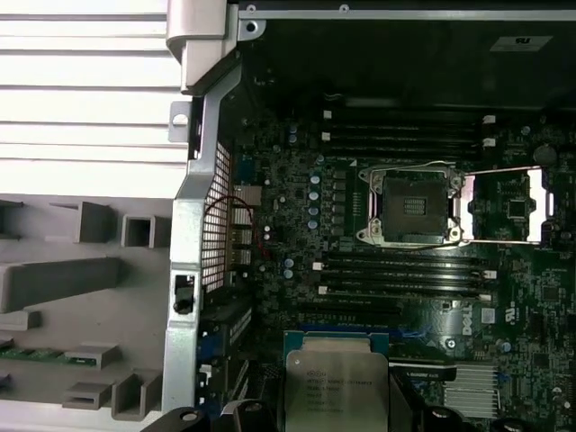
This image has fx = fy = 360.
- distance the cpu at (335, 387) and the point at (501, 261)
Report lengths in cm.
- 24.8 centimeters.
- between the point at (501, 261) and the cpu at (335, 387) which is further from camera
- The point at (501, 261).
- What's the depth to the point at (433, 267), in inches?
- 12.5 inches.
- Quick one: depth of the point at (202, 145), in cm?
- 20.2 centimeters.
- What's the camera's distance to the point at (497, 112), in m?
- 0.322 meters.
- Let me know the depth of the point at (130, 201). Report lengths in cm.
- 35.6 centimeters.
